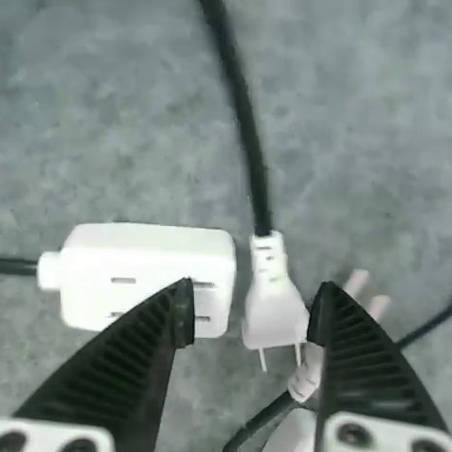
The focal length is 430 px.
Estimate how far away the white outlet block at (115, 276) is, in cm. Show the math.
Physical size ~ 6.3 cm
Edges: (36, 272), (234, 284)
Size in pixels = sqrt((234 - 36)**2 + (284 - 272)**2) = 198 px
Distance from the camera = focal length * physical size / size in pixels = 430 * 6.3 / 198 = 13.7 cm
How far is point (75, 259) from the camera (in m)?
0.129
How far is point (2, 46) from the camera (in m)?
0.113
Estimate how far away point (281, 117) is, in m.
0.130
